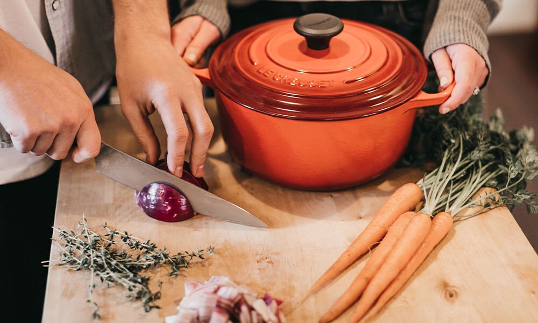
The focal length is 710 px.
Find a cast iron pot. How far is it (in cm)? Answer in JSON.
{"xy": [317, 99], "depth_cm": 74.4}
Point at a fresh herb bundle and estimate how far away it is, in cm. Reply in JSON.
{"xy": [119, 260], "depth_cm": 73.4}
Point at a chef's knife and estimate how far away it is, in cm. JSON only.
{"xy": [151, 173], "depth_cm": 77.0}
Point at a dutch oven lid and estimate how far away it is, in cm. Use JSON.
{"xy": [318, 68], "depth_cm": 77.5}
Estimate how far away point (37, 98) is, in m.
0.694
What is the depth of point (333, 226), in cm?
79.4
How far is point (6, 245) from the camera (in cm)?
82.9
